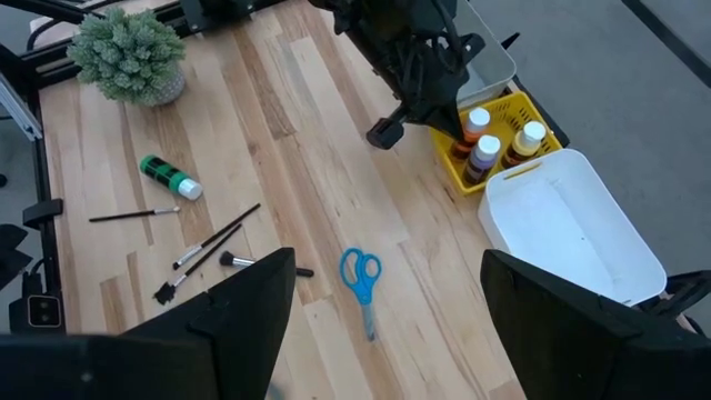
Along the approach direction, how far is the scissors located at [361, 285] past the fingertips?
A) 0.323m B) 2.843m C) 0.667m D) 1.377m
A
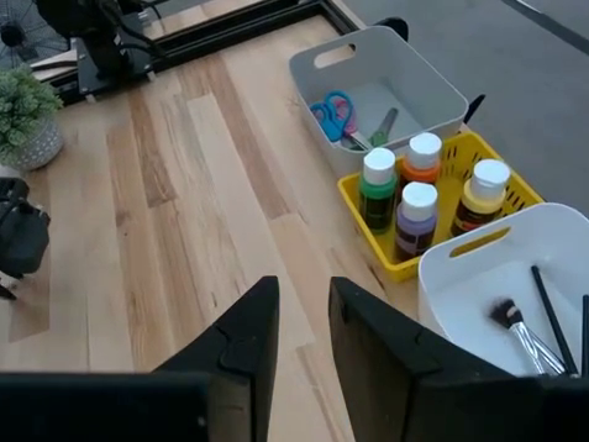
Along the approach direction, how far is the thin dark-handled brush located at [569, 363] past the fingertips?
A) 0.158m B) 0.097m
A
